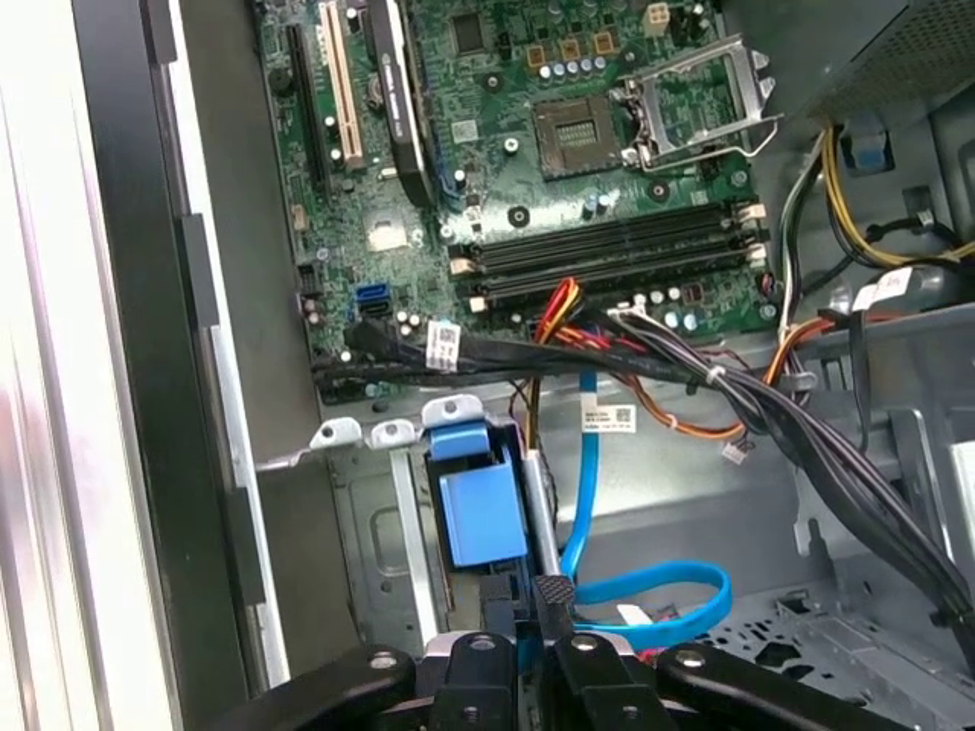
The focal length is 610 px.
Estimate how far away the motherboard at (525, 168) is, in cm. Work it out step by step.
Physical span ≈ 24.6 cm
Opposite edges: (282, 180), (746, 158)
Span in pixels = √((746 - 282)² + (180 - 158)²) = 465 px
Depth = focal length × physical span / span in pixels = 610 × 24.6 / 465 = 32.3 cm
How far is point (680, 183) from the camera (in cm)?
31.9
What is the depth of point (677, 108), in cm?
32.0
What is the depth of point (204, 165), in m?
0.17
